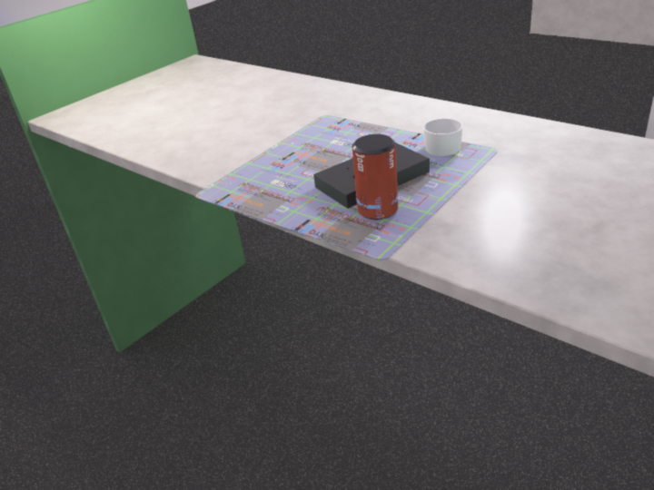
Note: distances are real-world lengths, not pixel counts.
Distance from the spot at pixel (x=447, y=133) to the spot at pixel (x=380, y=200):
0.24 m
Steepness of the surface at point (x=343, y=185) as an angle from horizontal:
1°
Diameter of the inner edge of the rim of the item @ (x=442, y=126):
0.07 m
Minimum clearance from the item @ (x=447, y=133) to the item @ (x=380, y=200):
0.17 m
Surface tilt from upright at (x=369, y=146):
89°
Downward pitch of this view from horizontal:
35°
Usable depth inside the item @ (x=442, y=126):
0.04 m
